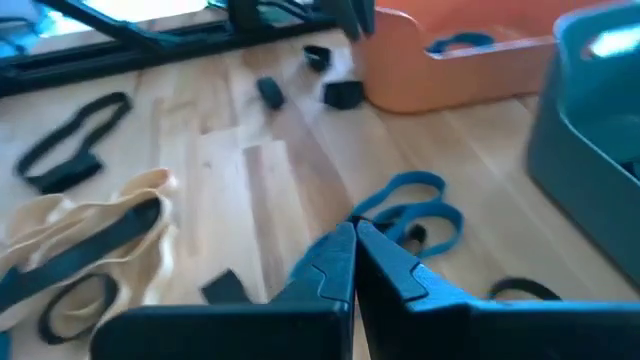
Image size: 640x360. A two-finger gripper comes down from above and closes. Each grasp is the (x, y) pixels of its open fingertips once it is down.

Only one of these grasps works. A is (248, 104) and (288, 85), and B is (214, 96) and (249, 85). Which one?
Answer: A

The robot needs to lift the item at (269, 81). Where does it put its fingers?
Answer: [[254, 101], [286, 90]]

